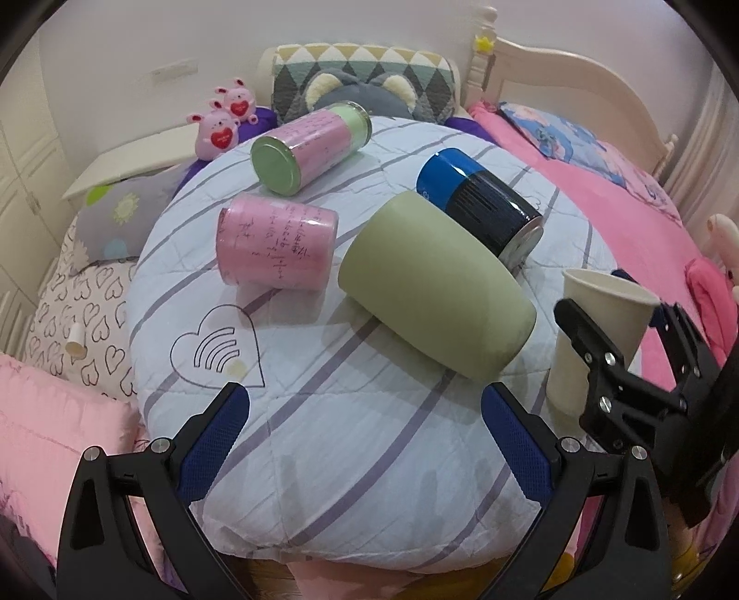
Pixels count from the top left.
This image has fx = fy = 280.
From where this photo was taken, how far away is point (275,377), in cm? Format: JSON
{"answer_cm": 15.9}
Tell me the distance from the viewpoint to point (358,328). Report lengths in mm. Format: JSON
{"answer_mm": 183}
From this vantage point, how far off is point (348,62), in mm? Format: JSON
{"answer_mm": 724}
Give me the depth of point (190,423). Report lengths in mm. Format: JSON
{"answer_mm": 75}
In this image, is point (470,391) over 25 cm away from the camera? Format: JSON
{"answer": false}
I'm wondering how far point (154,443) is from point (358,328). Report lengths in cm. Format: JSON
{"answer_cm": 13.8}
